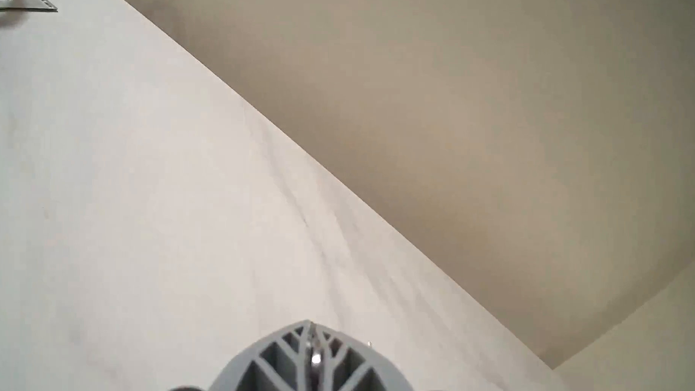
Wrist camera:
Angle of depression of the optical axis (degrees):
15
